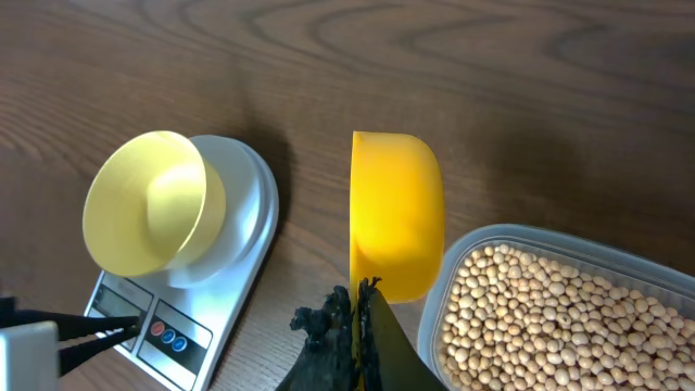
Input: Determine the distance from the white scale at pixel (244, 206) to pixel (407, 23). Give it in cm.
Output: 24.4 cm or so.
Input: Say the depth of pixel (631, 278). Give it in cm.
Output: About 19.9 cm.
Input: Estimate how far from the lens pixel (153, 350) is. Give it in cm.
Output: 30.9 cm from the camera.
